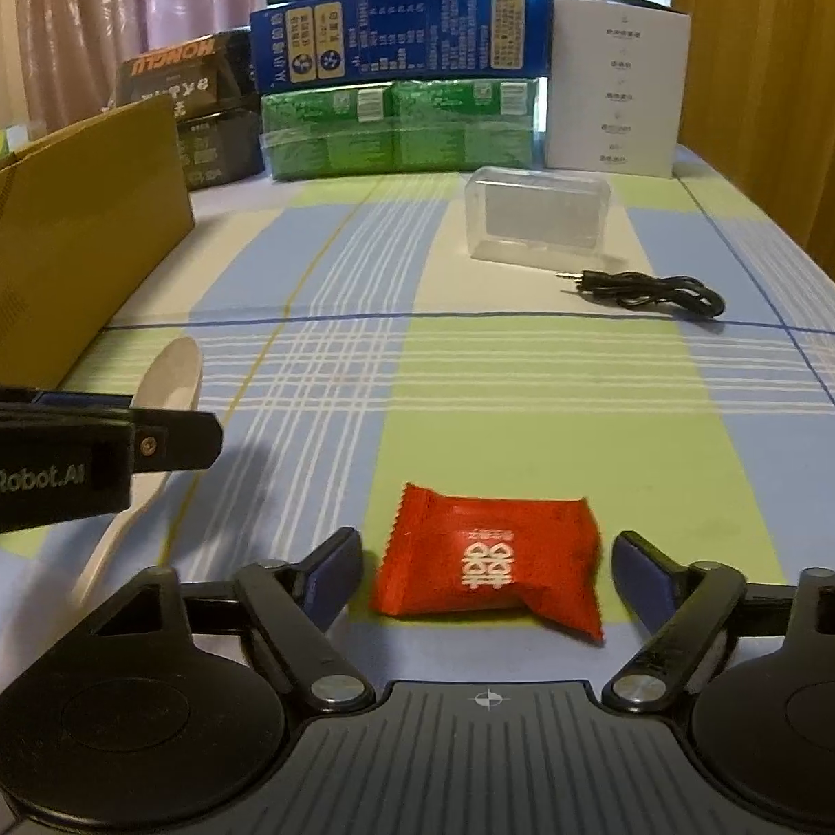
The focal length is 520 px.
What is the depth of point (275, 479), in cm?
18.7
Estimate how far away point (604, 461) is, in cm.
19.7
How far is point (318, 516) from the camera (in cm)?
17.5
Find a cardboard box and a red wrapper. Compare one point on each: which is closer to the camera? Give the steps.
Cardboard box: pixel (441, 29), depth ≈ 35.8 cm
Red wrapper: pixel (456, 554), depth ≈ 14.4 cm
Depths: 14.4 < 35.8
Closer to the camera: red wrapper
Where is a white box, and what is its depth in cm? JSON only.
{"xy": [617, 53], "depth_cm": 38.0}
